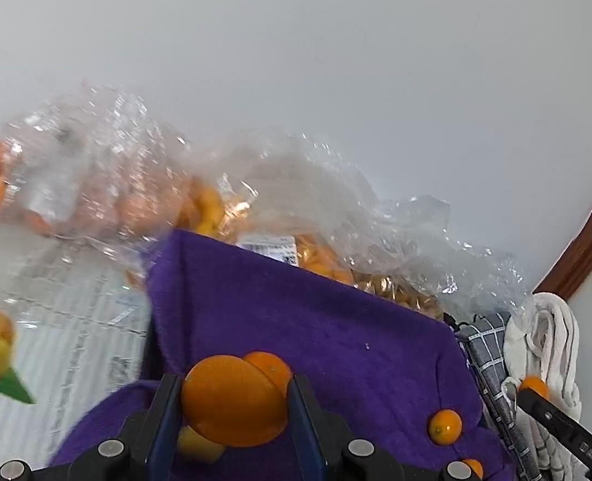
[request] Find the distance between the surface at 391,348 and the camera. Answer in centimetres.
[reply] 33.0 cm
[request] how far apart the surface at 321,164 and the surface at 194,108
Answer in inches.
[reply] 5.7 in
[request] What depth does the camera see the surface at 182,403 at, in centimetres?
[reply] 9.8 cm
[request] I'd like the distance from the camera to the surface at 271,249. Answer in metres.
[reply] 0.312 m
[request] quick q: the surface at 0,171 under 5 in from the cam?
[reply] No
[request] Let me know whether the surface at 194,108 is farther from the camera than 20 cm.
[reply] Yes
